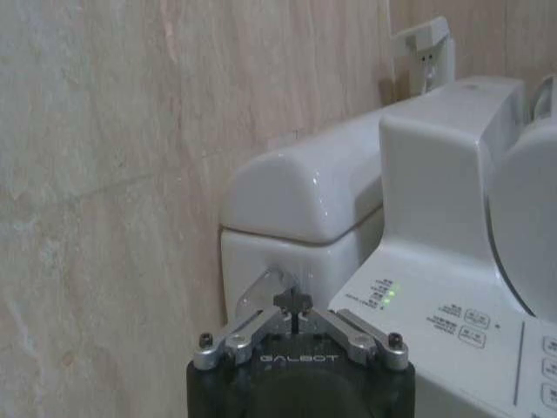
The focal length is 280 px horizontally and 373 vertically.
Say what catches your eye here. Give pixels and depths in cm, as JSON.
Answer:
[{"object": "tank", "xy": [305, 187], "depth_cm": 24.4}]

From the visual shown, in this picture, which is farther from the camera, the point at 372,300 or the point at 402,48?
the point at 402,48

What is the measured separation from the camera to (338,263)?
0.24m

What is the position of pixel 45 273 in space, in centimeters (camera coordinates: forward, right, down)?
(21.8, -18.2, 3.5)

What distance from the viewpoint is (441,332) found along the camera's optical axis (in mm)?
154

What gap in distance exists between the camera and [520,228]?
16.9 centimetres

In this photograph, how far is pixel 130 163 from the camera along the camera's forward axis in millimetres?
271

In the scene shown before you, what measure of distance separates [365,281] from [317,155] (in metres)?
0.10

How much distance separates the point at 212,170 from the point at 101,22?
150 millimetres

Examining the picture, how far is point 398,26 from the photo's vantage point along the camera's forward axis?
0.76 metres

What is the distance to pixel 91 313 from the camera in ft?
0.78

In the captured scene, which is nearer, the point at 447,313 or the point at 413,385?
the point at 413,385

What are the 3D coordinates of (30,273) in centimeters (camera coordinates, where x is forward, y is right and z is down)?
(21.2, -18.8, 3.4)

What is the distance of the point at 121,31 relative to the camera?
27.1 centimetres

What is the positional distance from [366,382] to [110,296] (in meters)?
0.23

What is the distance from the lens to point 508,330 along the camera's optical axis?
0.490 feet

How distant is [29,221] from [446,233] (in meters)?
0.31

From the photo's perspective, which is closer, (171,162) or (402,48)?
(171,162)
